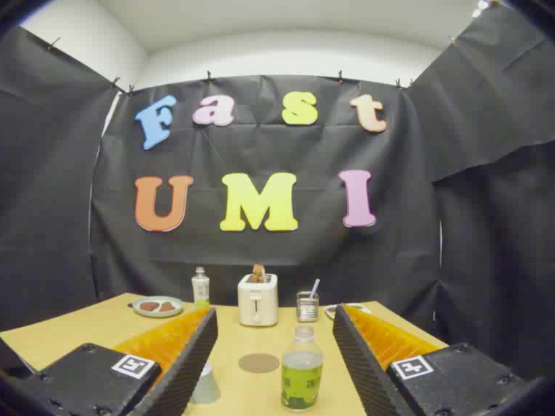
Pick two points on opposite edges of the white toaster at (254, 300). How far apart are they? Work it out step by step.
True span ~ 12.8 cm
Endpoints: (238, 301), (278, 299)
Span in pixels = sqrt((278 - 238)**2 + (301 - 299)**2) = 40 px
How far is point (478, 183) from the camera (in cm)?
71.4
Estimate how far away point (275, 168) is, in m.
1.087
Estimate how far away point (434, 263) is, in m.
0.947
